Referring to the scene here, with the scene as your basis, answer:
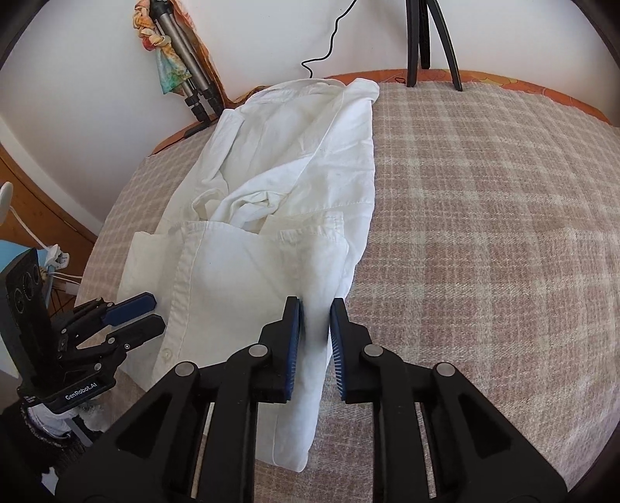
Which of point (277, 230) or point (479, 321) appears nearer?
point (479, 321)

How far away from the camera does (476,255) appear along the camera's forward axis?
0.14 metres

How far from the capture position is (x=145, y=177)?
427 millimetres

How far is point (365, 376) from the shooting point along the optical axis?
0.07 m

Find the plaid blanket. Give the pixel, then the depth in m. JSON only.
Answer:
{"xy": [484, 232], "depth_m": 0.142}

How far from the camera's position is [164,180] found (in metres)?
0.36

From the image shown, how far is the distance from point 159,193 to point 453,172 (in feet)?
1.35

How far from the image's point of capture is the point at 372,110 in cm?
25.5

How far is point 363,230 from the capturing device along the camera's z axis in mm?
163

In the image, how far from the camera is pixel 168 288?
19.2cm

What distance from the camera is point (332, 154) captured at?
0.675ft

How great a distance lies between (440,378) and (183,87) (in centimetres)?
54.2

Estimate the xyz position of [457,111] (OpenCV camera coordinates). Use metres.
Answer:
(0.174, -0.159, 0.215)

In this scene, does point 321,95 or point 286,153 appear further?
point 321,95

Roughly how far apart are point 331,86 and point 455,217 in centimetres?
26.2

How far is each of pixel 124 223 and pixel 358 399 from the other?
482 mm

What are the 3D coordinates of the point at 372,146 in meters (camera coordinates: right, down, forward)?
(0.058, -0.093, 0.210)

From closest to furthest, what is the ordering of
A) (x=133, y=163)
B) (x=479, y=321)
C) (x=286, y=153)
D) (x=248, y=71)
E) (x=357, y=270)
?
(x=479, y=321) < (x=357, y=270) < (x=286, y=153) < (x=248, y=71) < (x=133, y=163)
